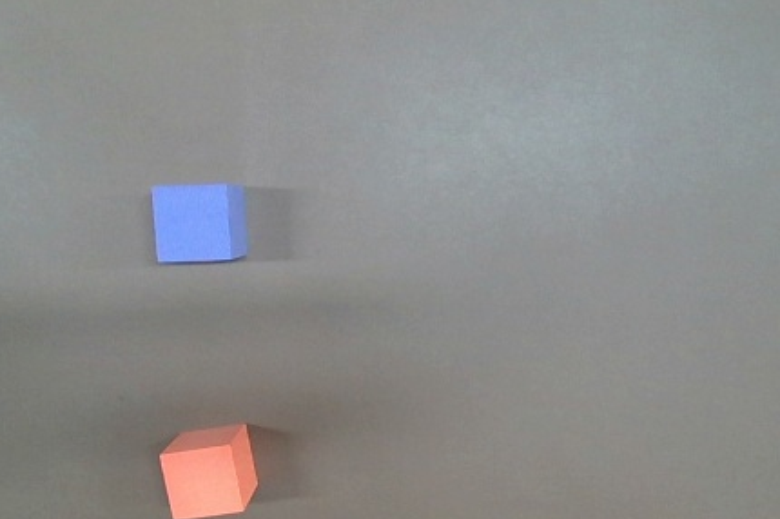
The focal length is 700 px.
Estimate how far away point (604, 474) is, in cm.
64.2
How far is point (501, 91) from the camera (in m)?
0.59
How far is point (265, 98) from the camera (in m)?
0.60
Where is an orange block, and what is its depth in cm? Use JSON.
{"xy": [207, 472], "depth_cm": 59.0}
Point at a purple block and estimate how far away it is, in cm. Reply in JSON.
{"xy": [196, 224], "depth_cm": 55.4}
